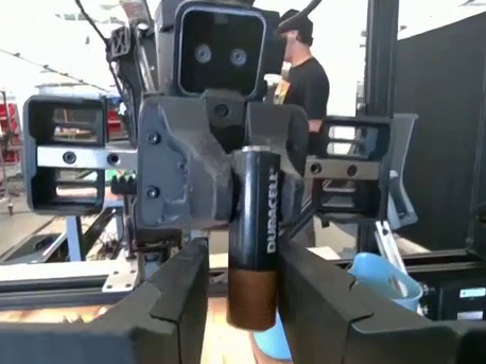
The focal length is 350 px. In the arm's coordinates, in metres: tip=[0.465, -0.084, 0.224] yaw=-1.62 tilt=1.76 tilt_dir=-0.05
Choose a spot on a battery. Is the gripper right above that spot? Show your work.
Battery: pixel (252, 228)
Spot straight below the gripper: (245, 254)
Error right in the picture ≈ 0.001 m
Error up in the picture ≈ -0.014 m, ignoring height (the point only appears above the landing spot because of the viewpoint)
Picture right, in the arm's axes = (cos(yaw), sin(yaw)) = (cos(-1.62), sin(-1.62)) = (-0.049, -0.999)
Picture up, in the arm's axes = (-sin(yaw), cos(yaw)) = (0.999, -0.049)
Move = error right × picture right + error up × picture up = 0.001 × (-0.049, -0.999) + (-0.014) × (0.999, -0.049) = (-0.014, 0.000) m
Goal = tip + move = (0.465, -0.084) + (-0.014, 0.000) = (0.451, -0.084) m
Distance to move = √((-0.014)² + 0.000²) = 0.014 m
Lined up (within 0.02 m)? 0.014 < 0.02, so yes
